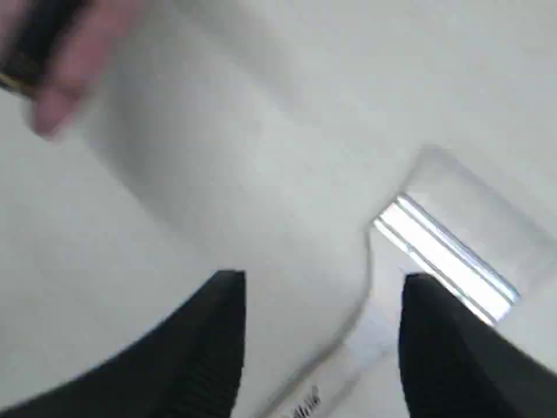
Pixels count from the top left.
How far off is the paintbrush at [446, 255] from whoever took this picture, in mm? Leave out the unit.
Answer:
313
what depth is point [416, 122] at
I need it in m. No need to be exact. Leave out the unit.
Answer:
0.33
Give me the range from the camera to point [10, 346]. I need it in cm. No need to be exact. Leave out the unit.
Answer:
34
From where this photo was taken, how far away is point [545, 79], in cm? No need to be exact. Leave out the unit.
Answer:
32
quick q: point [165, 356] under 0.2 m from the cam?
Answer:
Yes
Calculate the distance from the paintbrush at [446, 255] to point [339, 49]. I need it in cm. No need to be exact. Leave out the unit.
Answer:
15
